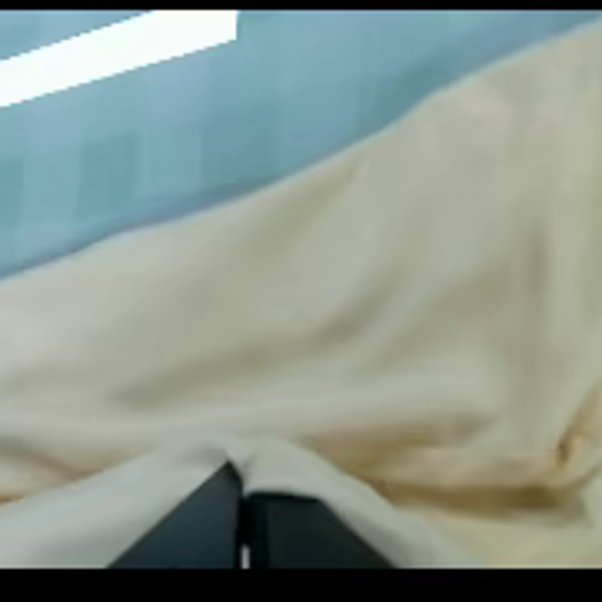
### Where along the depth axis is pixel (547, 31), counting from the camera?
Roughly 32.0 cm from the viewpoint.

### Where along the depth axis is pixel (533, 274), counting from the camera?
Roughly 29.8 cm from the viewpoint.

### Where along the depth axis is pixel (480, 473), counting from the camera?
Roughly 28.7 cm from the viewpoint.

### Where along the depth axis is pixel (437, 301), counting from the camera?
Roughly 30.9 cm from the viewpoint.

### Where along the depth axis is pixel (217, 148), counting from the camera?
Roughly 38.0 cm from the viewpoint.

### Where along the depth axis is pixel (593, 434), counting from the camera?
Roughly 27.5 cm from the viewpoint.

